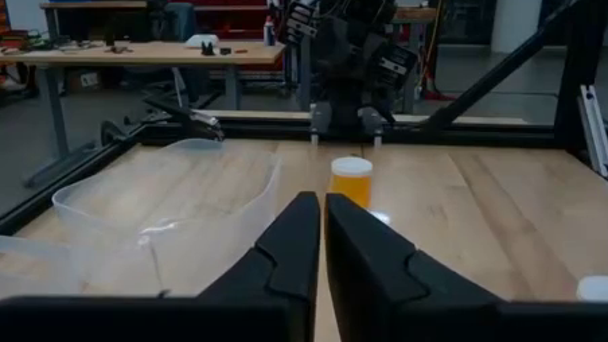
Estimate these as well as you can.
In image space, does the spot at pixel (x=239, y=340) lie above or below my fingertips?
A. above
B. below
B
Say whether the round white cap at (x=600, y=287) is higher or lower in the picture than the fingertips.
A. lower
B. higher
A
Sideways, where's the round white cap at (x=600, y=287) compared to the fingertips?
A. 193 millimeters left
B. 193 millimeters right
B
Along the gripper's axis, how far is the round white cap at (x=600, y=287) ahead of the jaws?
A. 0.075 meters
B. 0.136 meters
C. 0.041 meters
B
